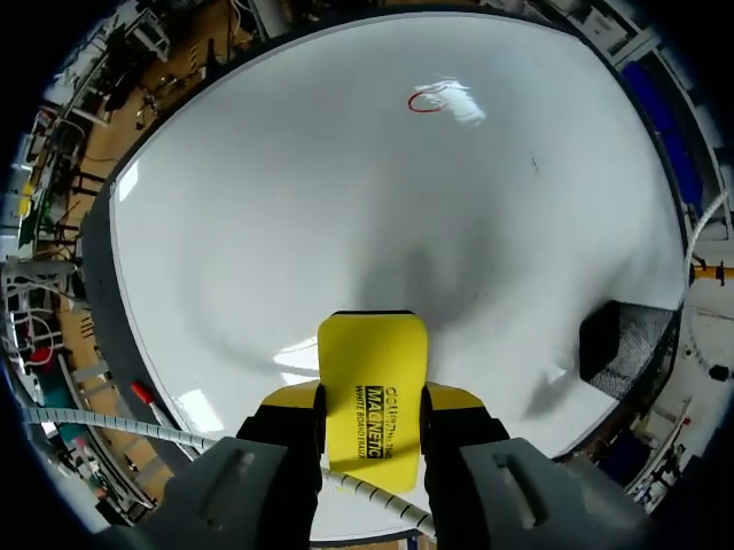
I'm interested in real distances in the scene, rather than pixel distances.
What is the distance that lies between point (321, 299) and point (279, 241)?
0.053m

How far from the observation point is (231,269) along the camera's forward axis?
0.546ft

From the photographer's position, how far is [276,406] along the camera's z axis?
0.074 meters

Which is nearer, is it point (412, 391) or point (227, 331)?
point (412, 391)

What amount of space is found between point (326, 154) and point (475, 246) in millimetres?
130

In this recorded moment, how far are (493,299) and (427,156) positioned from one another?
0.118 metres

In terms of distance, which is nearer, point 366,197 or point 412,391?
point 412,391

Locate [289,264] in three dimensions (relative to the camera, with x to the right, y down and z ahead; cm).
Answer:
(-6.0, -1.2, 16.6)

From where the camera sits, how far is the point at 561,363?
0.168 metres

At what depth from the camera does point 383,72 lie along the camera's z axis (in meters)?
0.156

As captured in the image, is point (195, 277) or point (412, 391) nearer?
point (412, 391)

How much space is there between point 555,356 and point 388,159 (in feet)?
0.731

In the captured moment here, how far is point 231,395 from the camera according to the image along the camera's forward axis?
0.172m

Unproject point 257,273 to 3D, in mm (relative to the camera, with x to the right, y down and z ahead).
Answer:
(-86, -5, 166)

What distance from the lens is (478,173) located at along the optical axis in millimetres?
160

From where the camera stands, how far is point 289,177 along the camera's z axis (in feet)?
0.532

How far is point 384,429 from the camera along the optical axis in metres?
0.091

